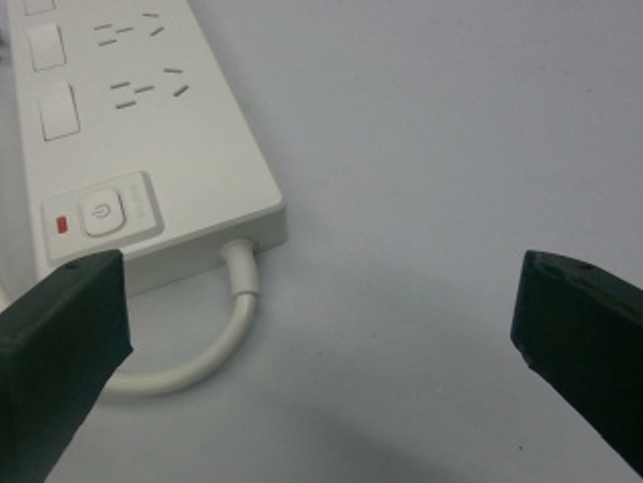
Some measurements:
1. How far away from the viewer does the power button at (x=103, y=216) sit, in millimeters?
Approx. 149 millimeters
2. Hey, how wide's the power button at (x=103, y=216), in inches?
Approx. 0.5 inches
